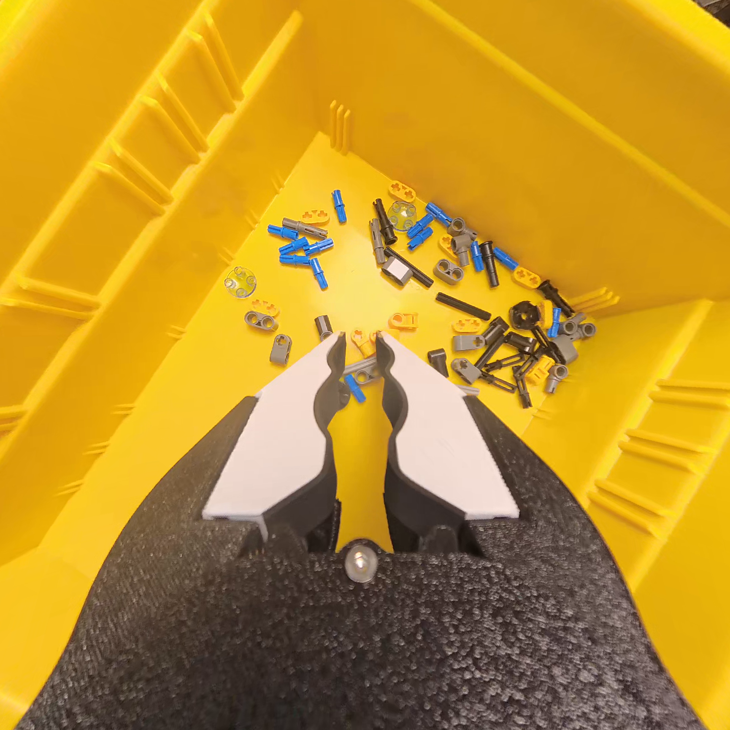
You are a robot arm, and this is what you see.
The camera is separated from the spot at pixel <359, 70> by 12.3 cm.
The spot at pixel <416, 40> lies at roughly 10.2 cm from the camera.
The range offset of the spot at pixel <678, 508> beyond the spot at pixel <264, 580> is 4.5 cm.
